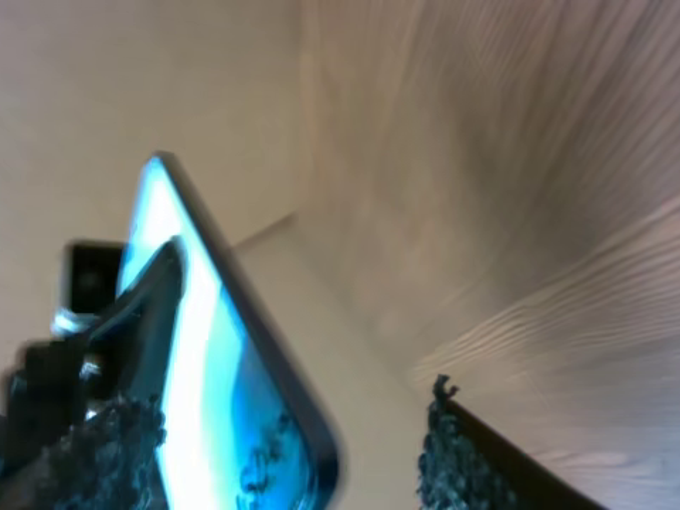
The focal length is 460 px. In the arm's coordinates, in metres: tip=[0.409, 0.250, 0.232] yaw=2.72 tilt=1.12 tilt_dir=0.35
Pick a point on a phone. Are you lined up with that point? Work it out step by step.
Phone: pixel (247, 455)
Going straight down, the gripper lands at: (293, 421)
Gap right in the picture ≈ -0.001 m
Gap up in the picture ≈ -0.015 m
Picture right, in the arm's axes = (cos(yaw), sin(yaw)) = (cos(2.72), sin(2.72)) = (-0.912, 0.409)
Picture up, in the arm's axes = (-sin(yaw), cos(yaw)) = (-0.409, -0.912)
Move = gap right * picture right + gap up * picture up = -0.001 * (-0.912, 0.409) + (-0.015) * (-0.409, -0.912) = (0.007, 0.013) m
Goal = tip + move = (0.409, 0.250) + (0.007, 0.013) = (0.416, 0.263) m
Distance to move = sqrt(0.007^2 + 0.013^2) = 0.015 m
Lined up (within 0.02 m)? 0.015 < 0.02, so yes
